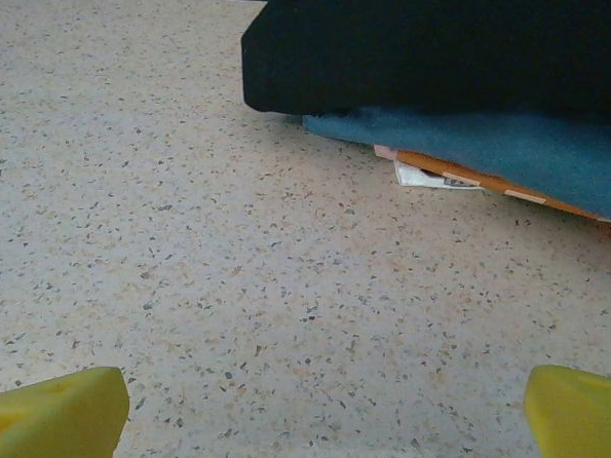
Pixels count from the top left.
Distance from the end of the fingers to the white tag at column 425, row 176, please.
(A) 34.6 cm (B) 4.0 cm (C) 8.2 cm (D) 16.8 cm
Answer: (D)
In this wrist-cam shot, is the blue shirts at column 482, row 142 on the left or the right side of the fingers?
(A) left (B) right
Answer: (B)
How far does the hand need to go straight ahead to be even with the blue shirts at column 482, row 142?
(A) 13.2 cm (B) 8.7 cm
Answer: (A)
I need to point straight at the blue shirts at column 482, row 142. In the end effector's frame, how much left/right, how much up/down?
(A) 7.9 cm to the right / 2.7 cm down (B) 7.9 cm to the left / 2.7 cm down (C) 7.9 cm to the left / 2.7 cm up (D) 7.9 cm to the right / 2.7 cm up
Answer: (D)
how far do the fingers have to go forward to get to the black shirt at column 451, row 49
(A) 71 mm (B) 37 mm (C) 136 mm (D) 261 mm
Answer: (C)
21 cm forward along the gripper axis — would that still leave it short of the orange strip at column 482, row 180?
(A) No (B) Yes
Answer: (A)
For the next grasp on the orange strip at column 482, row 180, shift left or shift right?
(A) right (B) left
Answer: (A)
